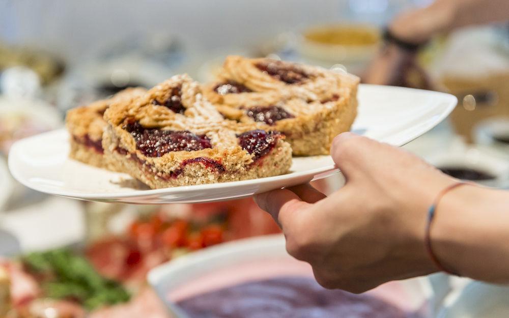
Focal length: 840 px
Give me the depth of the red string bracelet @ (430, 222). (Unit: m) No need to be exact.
0.50
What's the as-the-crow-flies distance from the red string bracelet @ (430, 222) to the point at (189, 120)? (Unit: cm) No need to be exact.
20
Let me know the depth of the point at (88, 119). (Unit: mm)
687
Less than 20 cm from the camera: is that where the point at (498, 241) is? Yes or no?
no
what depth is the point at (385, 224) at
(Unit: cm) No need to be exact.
51
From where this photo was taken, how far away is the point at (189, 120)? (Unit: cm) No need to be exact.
61
